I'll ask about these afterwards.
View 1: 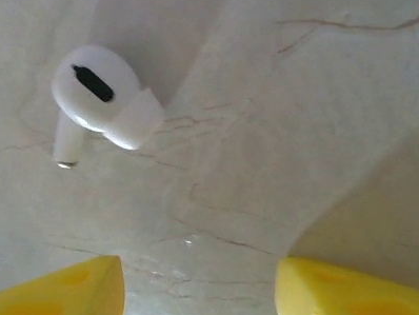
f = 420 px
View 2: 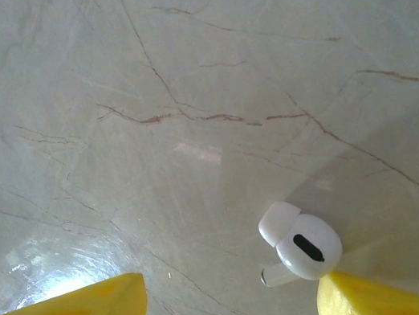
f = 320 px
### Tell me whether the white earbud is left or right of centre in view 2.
right

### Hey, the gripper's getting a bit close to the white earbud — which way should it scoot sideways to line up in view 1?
left

